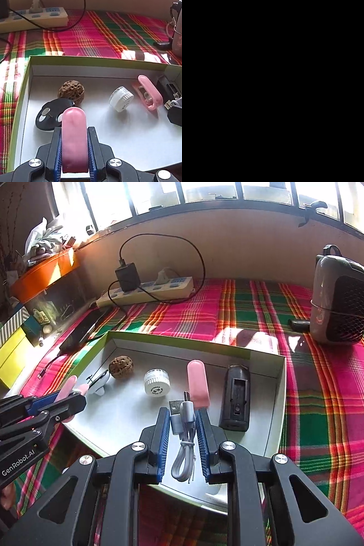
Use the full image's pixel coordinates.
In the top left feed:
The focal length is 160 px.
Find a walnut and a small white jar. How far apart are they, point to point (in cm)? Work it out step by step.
Walnut: pixel (71, 90), depth: about 17.2 cm
Small white jar: pixel (121, 97), depth: about 17.3 cm
Difference in the image plane: about 5.6 cm
Depth difference = 17.3 - 17.2 = 0.1 cm
Distance = sqrt(difference in the image plane^2 + depth difference^2) = sqrt(5.6^2 + 0.1^2) = 5.6 cm
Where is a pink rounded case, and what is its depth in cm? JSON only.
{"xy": [74, 140], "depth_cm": 10.5}
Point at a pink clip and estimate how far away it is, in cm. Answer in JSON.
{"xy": [149, 94], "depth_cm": 18.6}
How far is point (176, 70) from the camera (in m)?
0.22
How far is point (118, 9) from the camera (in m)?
0.45
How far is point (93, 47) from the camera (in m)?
0.29
